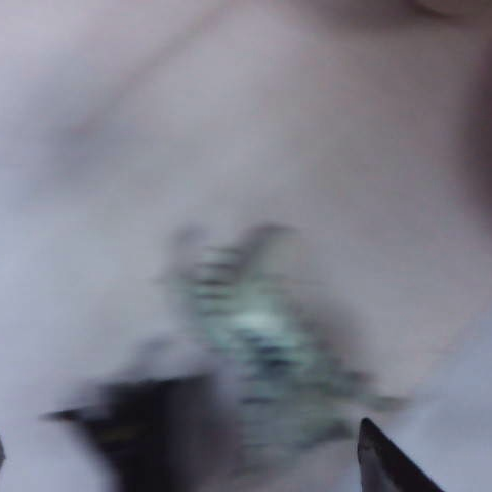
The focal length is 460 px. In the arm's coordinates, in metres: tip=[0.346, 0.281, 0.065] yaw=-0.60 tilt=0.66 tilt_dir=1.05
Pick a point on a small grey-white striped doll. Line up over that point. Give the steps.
Small grey-white striped doll: pixel (264, 343)
Where the gripper would land: (198, 395)
Gap right in the picture ~ 0.017 m
Gap up in the picture ~ 0.014 m
Picture right, in the arm's axes = (cos(yaw), sin(yaw)) = (cos(-0.60), sin(-0.60)) = (0.825, -0.565)
Picture up, in the arm's axes = (-sin(yaw), cos(yaw)) = (0.565, 0.825)
Move = gap right * picture right + gap up * picture up = 0.017 * (0.825, -0.565) + 0.014 * (0.565, 0.825) = (0.022, 0.002) m
Target = tip + move = (0.346, 0.281) + (0.022, 0.002) = (0.368, 0.283) m
Length of the move = sqrt(0.022**2 + 0.002**2) = 0.022 m
Lined up already (within 0.02 m)? 0.022 >= 0.02, so no
